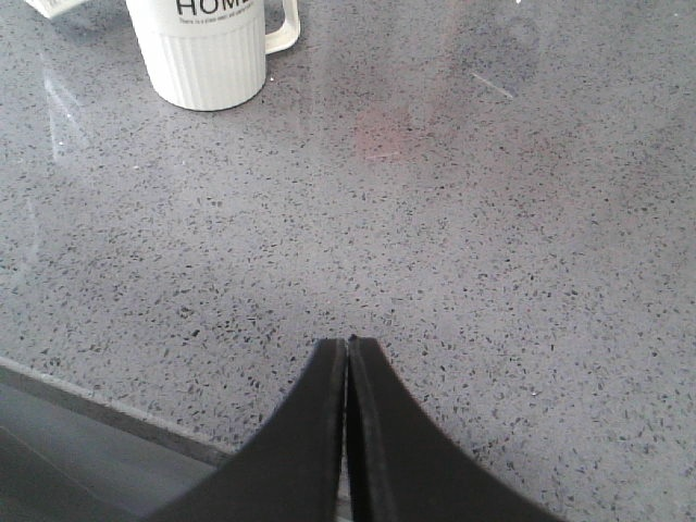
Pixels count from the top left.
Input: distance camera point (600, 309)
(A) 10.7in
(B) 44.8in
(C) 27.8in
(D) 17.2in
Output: A
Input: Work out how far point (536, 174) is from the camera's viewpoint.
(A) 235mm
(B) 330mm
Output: B
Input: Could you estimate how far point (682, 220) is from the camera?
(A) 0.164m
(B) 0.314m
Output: B
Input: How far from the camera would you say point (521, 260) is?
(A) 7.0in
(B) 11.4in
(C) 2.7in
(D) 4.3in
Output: B
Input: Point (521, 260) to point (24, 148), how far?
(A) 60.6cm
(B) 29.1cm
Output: B
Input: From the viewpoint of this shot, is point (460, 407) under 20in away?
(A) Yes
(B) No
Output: A
